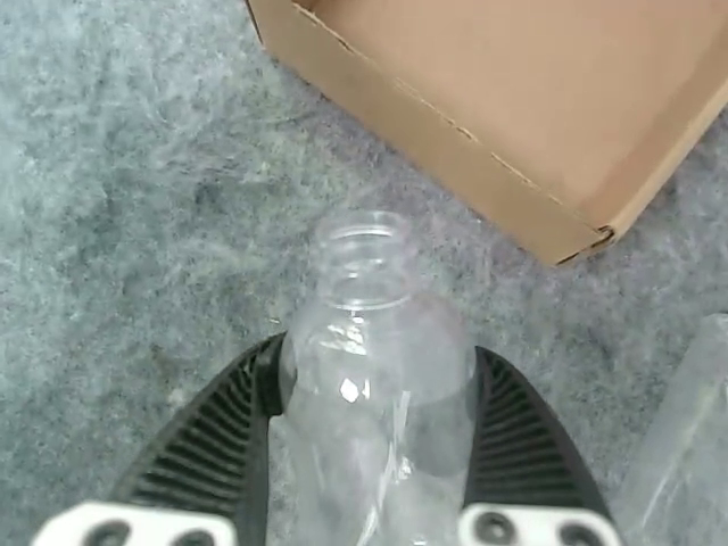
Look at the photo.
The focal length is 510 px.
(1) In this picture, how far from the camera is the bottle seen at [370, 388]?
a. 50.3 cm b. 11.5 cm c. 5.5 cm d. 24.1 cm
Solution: b
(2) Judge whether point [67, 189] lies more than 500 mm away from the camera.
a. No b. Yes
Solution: a
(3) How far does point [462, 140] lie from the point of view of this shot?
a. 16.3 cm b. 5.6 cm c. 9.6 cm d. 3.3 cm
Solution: a
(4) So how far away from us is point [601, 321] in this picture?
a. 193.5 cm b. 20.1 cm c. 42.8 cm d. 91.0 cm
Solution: b
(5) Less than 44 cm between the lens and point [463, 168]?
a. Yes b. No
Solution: a
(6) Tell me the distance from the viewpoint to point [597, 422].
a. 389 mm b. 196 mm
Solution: b
